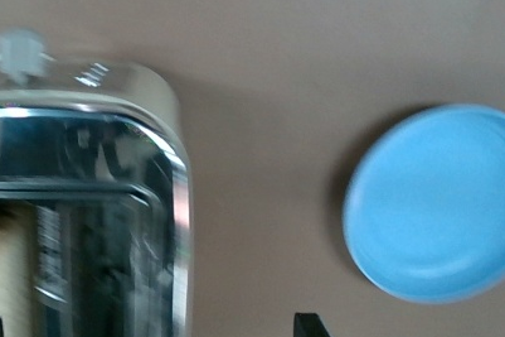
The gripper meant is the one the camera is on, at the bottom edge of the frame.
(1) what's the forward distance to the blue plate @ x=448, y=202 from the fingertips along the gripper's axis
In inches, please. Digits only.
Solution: 12.1
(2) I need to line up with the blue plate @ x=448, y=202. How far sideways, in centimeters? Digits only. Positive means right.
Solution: 26.9
